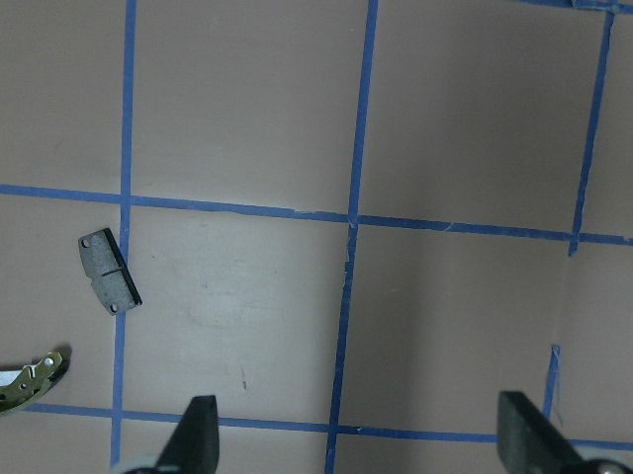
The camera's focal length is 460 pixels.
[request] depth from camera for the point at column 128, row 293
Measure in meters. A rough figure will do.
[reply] 0.48 meters
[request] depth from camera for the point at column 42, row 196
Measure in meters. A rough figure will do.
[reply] 0.48 meters
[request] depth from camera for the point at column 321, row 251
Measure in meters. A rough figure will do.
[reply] 0.49 meters
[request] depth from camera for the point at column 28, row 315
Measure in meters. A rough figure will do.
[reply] 0.49 meters
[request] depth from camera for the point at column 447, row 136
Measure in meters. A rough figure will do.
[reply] 0.48 meters
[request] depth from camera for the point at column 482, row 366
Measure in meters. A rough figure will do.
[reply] 0.51 meters
